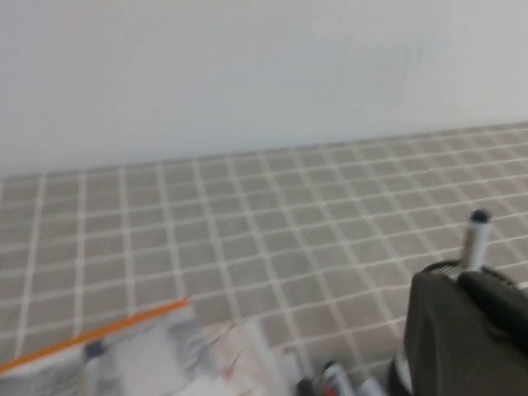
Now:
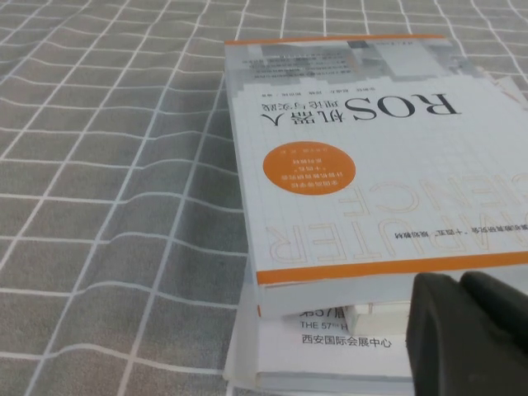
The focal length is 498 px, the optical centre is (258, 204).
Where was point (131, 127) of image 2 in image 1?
out of view
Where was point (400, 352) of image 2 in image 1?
out of view
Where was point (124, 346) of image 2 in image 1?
out of view
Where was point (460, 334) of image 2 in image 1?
on the gripper
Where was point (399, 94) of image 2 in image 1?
out of view
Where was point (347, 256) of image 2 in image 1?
out of view
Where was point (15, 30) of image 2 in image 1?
out of view
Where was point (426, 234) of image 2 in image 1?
out of view
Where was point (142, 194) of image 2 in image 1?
out of view
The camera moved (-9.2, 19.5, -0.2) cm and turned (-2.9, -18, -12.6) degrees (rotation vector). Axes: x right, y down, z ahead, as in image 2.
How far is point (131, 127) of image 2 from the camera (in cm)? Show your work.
Same point in image 1: out of view, so can't triangulate
Depth ≈ 41.0 cm
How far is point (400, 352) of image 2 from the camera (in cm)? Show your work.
Same point in image 1: out of view, so can't triangulate
Depth ≈ 23.2 cm
